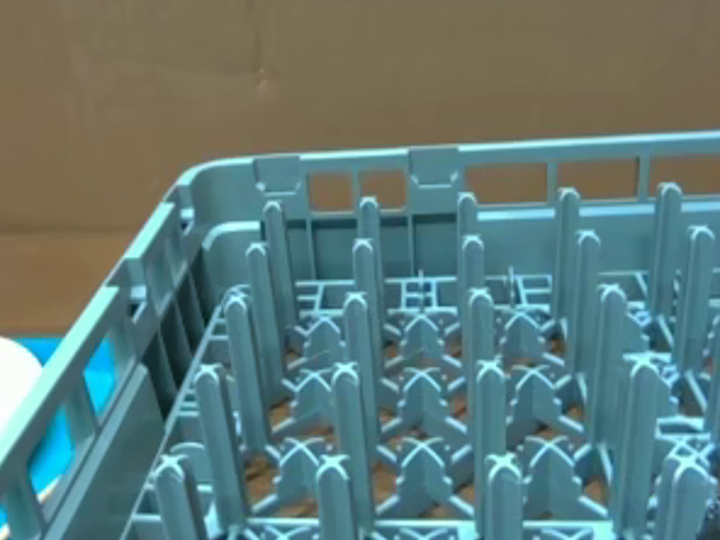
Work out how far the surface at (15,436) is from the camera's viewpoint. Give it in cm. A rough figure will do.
Estimated at 25 centimeters.
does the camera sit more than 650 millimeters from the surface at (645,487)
No
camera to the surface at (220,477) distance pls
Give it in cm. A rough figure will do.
About 31 centimeters.
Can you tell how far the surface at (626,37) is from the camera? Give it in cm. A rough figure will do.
The camera is 55 centimeters from the surface at (626,37).
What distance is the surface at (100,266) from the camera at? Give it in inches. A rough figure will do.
Estimated at 24 inches.
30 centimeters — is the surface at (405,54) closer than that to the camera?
No
